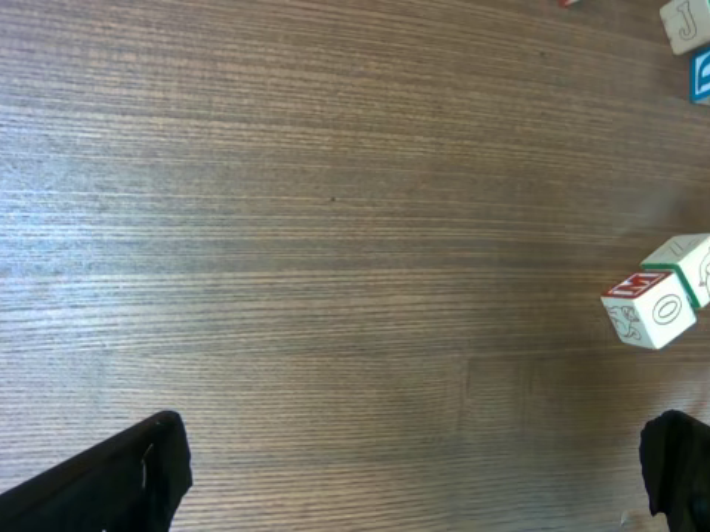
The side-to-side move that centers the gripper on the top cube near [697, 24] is 15.3 centimetres to the right.
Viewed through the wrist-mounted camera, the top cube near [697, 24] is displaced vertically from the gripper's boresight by 7.7 centimetres up.
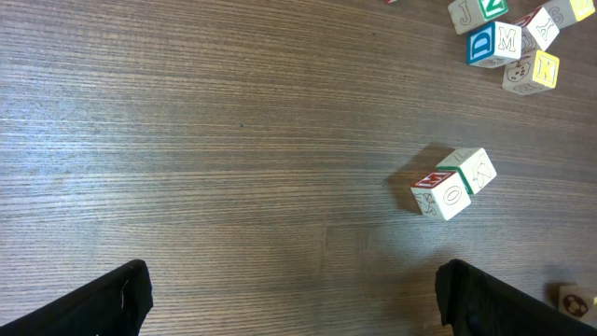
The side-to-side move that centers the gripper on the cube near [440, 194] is 11.4 centimetres to the right.
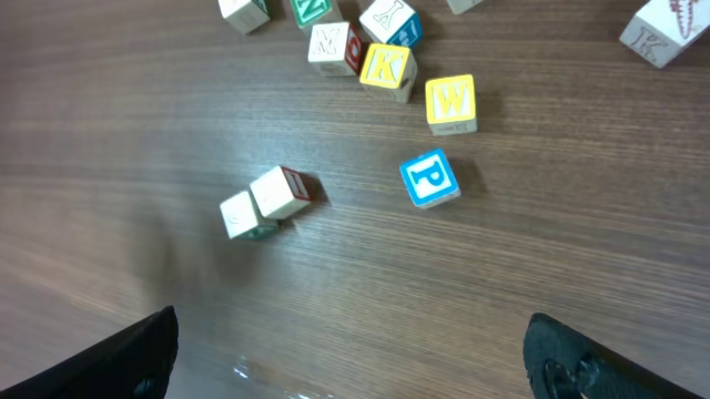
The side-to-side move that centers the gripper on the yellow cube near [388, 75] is 2.4 centimetres to the right.
